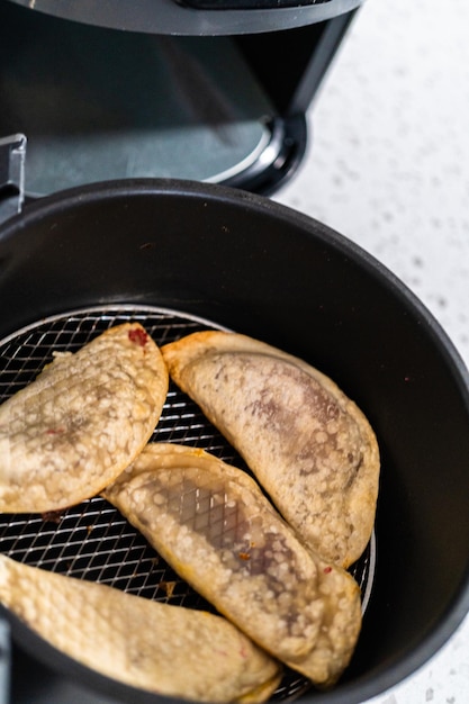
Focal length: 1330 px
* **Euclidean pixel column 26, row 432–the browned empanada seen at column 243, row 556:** 10 cm
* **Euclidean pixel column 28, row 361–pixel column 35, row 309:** 2 cm
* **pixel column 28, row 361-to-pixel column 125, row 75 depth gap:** 11 cm
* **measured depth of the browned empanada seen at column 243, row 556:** 52 cm
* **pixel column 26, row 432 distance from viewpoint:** 52 cm
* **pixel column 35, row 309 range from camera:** 57 cm
